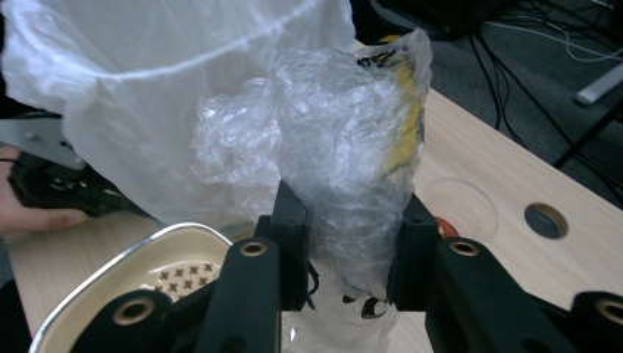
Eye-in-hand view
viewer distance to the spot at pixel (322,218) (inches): 3.4
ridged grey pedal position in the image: No ridged grey pedal in this image
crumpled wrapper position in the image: (346,168)
